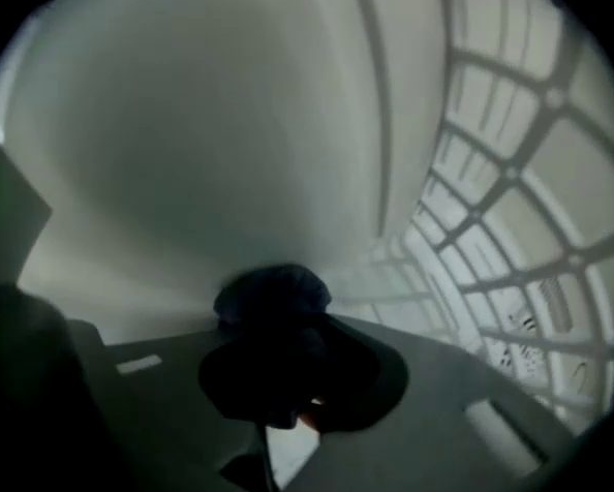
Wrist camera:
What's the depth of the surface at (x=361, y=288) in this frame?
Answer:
Around 5.0in.
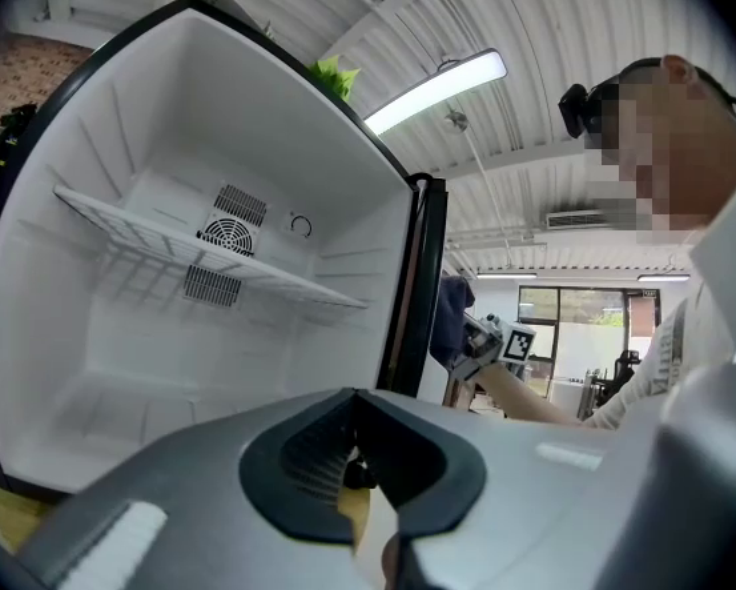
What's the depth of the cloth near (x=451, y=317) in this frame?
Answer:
Around 12.4in.
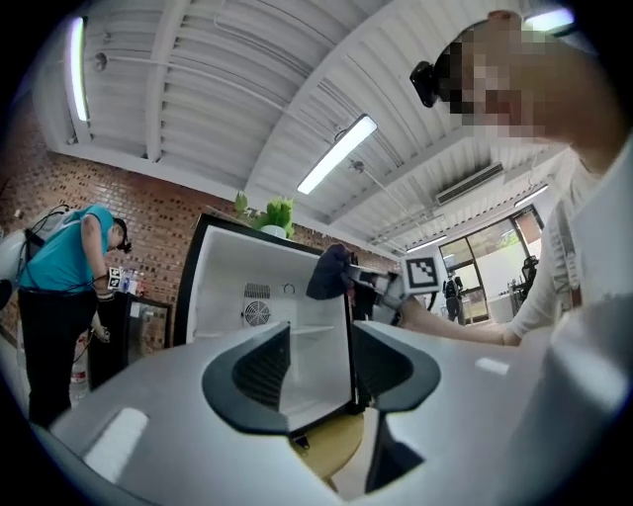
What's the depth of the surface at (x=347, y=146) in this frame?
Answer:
Around 53.3in.
